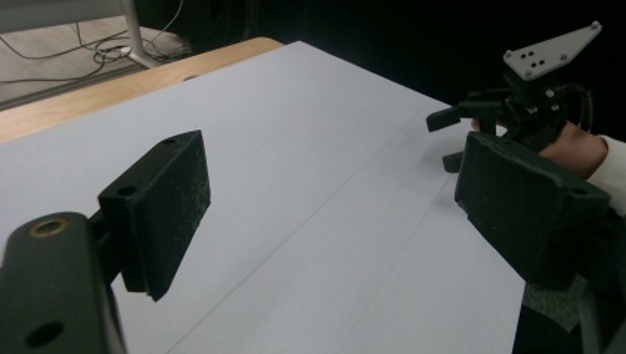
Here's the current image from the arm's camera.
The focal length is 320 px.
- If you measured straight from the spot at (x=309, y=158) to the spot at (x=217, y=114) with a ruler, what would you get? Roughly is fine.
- 14 cm.
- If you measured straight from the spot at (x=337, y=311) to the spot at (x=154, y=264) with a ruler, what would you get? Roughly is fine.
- 21 cm.
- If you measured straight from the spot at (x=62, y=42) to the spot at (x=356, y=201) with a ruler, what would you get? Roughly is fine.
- 240 cm.
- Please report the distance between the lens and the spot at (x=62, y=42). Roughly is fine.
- 195 cm.
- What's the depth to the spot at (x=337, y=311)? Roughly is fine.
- 25 cm.
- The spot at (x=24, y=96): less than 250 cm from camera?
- Yes.
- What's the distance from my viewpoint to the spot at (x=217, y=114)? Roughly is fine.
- 43 cm.
